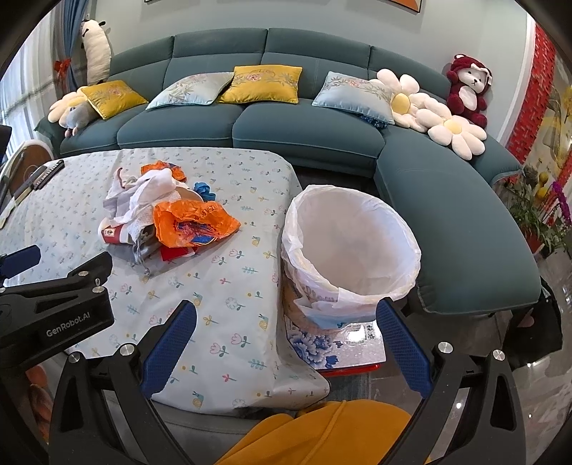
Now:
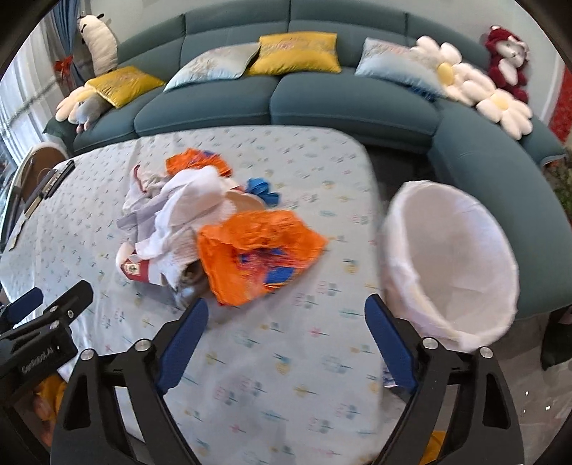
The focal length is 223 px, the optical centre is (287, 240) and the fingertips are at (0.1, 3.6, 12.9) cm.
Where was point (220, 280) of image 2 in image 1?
[162, 232]
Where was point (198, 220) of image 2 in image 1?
[156, 201]
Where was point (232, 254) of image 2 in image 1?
[173, 222]
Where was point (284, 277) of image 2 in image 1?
[206, 241]
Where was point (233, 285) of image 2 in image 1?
[170, 237]
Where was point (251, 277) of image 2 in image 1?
[183, 236]
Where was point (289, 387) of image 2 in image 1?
[200, 317]
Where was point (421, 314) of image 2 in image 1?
[302, 270]
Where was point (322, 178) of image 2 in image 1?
[250, 185]
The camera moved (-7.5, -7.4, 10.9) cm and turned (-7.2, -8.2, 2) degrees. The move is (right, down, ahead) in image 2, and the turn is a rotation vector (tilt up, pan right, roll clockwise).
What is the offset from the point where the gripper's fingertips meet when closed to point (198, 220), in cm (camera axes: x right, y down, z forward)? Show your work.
Same point in image 1: (156, 201)
Lens distortion: too large to triangulate
Depth: about 20.7 cm
Right of the camera: about -8.8 cm
Down from the camera: about -2.0 cm
Offset = (right, down, depth) - fingertips = (-8.8, -2.0, 20.7) - (0.1, 3.6, 12.9) = (-8.9, -5.6, 7.8) cm
Between the fingers? no
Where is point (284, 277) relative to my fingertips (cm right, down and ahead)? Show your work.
Same point in image 1: (206, 241)
Lens distortion: small
Without the rotation = (206, 241) rotated by (7.2, 8.2, -2) degrees = (240, 216)
Parallax in y = 216 - 277 = -61 px
Pixels from centre = 216 - 240 = -24 px
Depth = (focal length * move down - pixels from centre * move ahead) / parallax = (223 * (-7.4) - (-24) * 10.9) / (-61) = (-1650.2 - (-261.6)) / (-61) = -1388.6 / (-61) = 22.8 cm
Right of the camera = (x - centre x) * depth / focal length = (284 - 287) * 22.8 / 223 = -0.3 cm
Down from the camera = (y - centre y) * depth / focal length = (277 - 240) * 22.8 / 223 = 3.8 cm
Offset = (right, down, depth) - fingertips = (-0.3, 3.8, 22.8) - (0.1, 3.6, 12.9) = (-0.4, 0.2, 9.9) cm
Between the fingers? no
